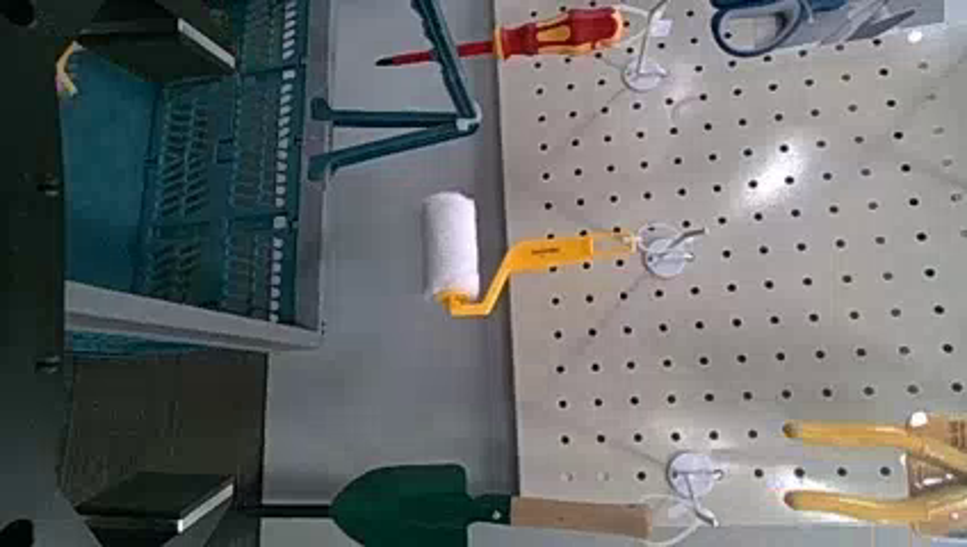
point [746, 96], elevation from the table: 3 cm
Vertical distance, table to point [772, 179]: 3 cm
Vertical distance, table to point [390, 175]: 0 cm
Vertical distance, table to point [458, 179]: 0 cm
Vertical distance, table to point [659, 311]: 3 cm
